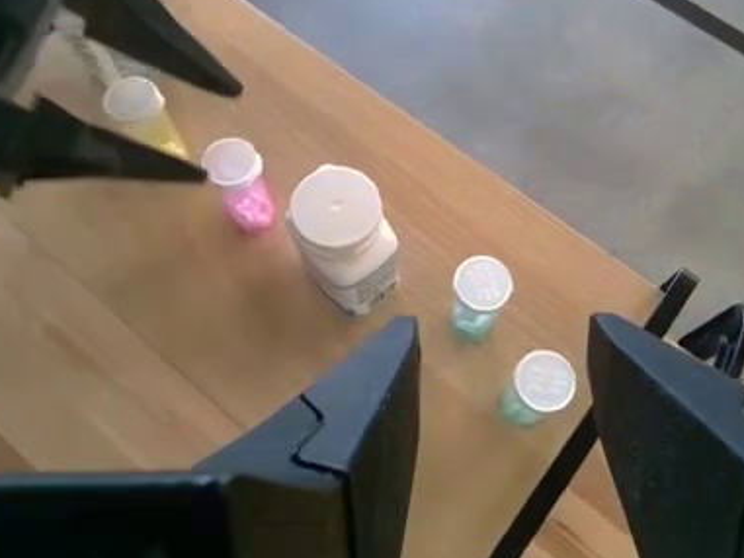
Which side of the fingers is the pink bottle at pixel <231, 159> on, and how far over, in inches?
Should be 4.6 inches left.

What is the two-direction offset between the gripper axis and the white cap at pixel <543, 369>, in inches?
Shift 1.1 inches right and 3.7 inches down.

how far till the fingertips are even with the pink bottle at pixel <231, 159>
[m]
Approx. 0.201 meters.

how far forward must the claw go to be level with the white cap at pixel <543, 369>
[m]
0.137 meters from the fingertips.

